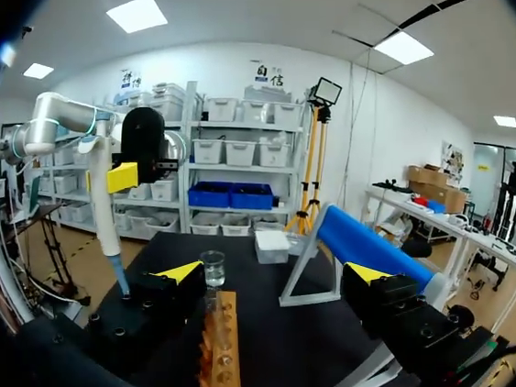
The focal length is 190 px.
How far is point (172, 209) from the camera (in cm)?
209.8
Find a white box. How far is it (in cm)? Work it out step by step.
Location: (239, 151)
Endpoints: (239, 165), (241, 141)
Size in the image = sqrt((241 - 239)^2 + (165 - 141)^2) = 24 px
True size ≈ 22.4 cm
Distance = focal length * true size / size in the image = 190 * 22.4 / 24 = 177.3 cm
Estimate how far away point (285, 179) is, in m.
2.463
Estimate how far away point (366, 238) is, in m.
0.247
